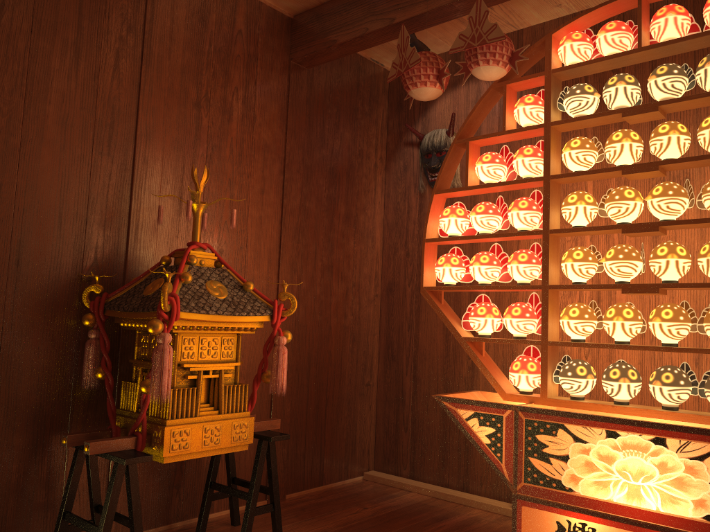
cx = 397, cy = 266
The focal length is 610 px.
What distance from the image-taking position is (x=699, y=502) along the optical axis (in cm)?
189

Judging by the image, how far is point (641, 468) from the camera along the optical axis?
201cm

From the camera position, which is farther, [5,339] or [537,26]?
[537,26]

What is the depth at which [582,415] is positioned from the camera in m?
2.15

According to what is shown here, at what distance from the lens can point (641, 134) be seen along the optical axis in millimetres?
2867

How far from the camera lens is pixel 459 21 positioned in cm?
327

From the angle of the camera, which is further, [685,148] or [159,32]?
[159,32]

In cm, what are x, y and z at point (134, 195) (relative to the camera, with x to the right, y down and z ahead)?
(-110, -29, 256)

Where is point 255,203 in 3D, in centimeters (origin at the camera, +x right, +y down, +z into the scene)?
(-71, -31, 305)

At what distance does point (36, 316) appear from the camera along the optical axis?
7.41 feet

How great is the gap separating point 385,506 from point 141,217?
180 cm

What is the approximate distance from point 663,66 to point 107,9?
2.19m

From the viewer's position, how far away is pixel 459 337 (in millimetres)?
2651

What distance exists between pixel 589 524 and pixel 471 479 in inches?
47.7

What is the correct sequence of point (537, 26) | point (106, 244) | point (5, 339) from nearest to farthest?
1. point (5, 339)
2. point (106, 244)
3. point (537, 26)

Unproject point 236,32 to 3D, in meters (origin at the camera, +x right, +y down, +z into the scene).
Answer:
(-0.79, -1.14, 3.00)

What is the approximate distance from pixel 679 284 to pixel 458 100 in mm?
1871

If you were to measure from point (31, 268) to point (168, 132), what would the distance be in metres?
0.82

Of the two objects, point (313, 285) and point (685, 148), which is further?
point (313, 285)

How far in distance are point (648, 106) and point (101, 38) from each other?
2153 mm

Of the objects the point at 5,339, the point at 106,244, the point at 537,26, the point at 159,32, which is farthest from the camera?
the point at 537,26

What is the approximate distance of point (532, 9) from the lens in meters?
3.13

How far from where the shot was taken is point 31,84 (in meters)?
2.27
